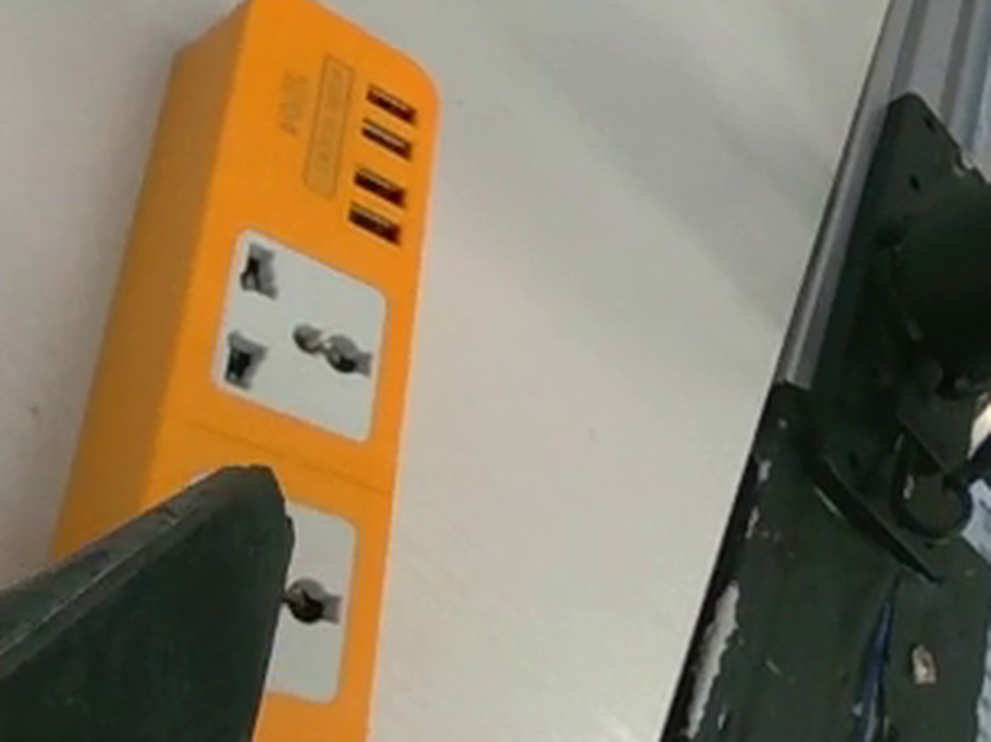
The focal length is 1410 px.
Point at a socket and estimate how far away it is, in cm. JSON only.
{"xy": [250, 371], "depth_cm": 25.4}
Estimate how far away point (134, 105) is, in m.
0.289
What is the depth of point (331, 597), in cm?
24.8
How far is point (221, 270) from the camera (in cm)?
25.4
